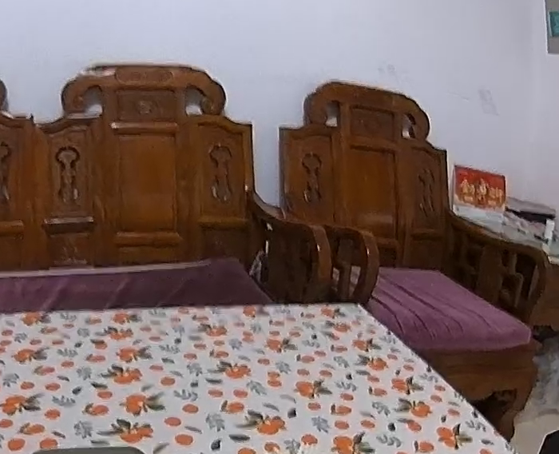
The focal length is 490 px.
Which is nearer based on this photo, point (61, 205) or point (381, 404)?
point (381, 404)

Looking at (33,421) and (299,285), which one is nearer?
(33,421)

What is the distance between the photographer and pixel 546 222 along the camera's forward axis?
6.179 ft

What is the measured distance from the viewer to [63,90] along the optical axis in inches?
56.05

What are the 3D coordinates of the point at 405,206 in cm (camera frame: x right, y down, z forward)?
(47.9, -9.1, 182.6)

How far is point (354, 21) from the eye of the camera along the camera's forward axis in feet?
5.67

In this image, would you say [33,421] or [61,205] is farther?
[61,205]

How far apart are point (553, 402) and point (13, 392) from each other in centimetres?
191.1

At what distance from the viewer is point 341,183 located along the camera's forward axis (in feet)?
5.72

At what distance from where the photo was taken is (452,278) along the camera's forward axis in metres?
1.81

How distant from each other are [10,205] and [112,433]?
1095 millimetres

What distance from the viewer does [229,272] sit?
1480 mm

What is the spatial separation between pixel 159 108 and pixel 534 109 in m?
1.71

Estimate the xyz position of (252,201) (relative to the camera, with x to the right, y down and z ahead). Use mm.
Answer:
(-82, -81, 1556)

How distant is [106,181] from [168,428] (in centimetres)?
107.5

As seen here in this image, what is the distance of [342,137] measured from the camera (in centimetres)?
174.2

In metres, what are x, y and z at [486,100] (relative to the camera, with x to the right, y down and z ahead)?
(0.922, -0.575, 1.967)

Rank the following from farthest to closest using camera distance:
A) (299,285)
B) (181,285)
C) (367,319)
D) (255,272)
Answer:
(255,272) > (181,285) > (299,285) > (367,319)

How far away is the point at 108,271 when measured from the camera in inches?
54.83

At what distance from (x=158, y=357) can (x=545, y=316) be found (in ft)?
4.65

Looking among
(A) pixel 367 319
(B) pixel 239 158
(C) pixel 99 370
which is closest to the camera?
(C) pixel 99 370

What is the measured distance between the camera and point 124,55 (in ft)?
4.88

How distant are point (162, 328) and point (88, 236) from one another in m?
0.74
